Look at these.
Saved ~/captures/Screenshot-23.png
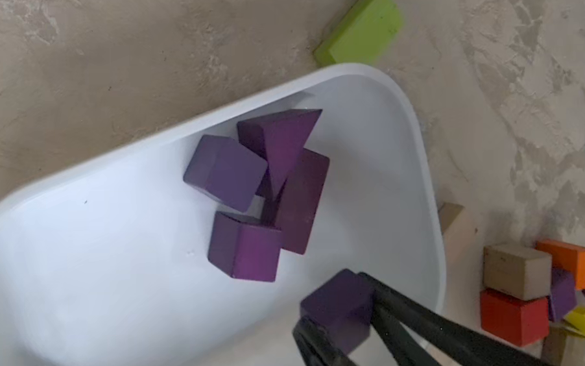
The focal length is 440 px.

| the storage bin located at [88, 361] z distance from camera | 0.229 meters |
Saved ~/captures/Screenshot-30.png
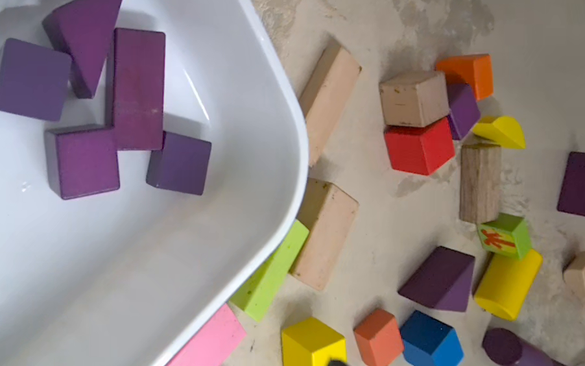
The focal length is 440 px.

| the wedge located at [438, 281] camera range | 0.393 meters |
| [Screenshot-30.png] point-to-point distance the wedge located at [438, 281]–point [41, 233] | 0.302 meters |
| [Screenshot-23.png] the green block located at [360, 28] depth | 0.293 meters |
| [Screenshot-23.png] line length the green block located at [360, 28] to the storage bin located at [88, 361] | 0.247 meters |
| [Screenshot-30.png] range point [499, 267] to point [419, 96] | 0.195 meters |
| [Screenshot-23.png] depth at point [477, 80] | 0.380 meters |
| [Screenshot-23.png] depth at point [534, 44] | 0.411 meters |
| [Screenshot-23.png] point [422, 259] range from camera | 0.288 meters |
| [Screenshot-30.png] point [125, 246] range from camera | 0.231 meters |
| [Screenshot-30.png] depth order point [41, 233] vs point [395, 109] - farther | Point [395, 109] |
